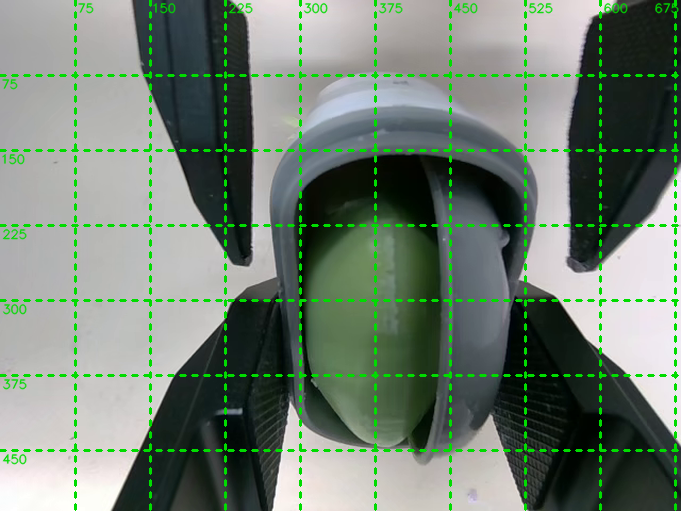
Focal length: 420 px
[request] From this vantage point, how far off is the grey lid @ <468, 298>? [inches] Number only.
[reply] 2.3
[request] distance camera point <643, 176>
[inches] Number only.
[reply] 2.8
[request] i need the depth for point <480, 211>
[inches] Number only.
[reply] 2.4
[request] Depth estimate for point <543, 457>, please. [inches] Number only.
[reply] 2.4
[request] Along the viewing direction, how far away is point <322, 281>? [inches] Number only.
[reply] 2.5
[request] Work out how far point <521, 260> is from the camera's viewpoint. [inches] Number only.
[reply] 2.8
